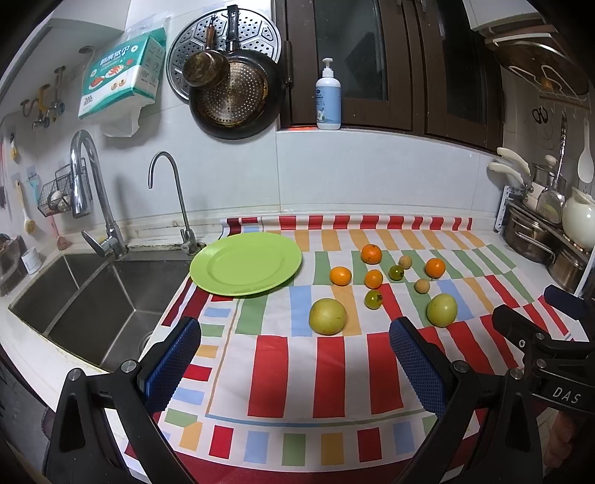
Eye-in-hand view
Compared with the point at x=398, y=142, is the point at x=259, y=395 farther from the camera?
no
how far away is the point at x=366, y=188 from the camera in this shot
around 21.5 inches
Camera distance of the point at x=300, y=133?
around 19.0 inches
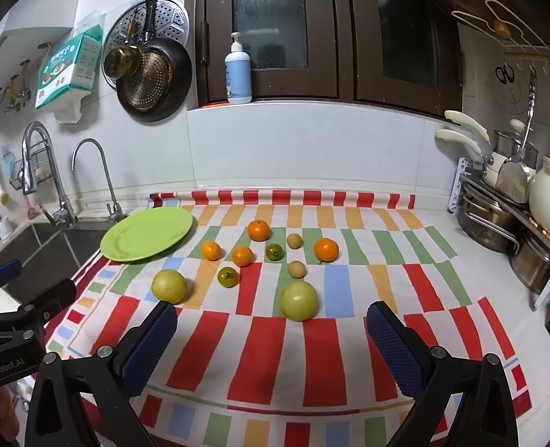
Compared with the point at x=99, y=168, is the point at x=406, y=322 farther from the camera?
no
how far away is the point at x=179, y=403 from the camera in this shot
around 6.5 inches
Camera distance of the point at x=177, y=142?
around 20.9 inches
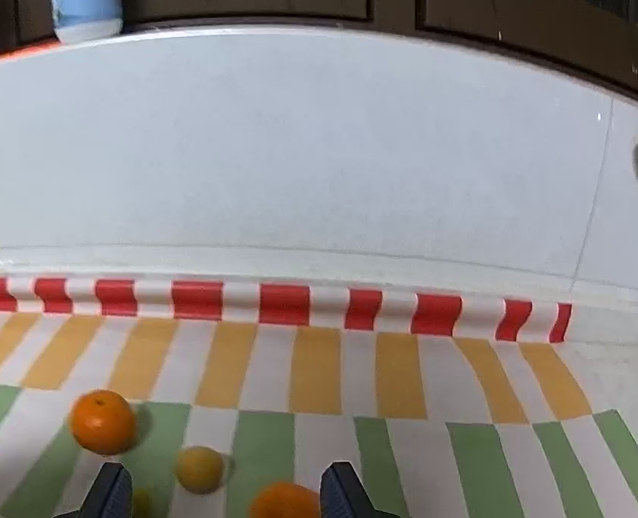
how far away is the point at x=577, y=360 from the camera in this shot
around 15.3 inches
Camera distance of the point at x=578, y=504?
around 9.5 inches
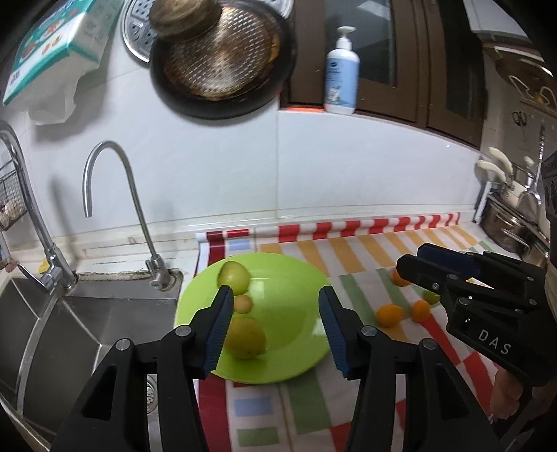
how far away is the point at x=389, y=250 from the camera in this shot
around 15.9 inches
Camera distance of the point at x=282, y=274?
around 13.3 inches
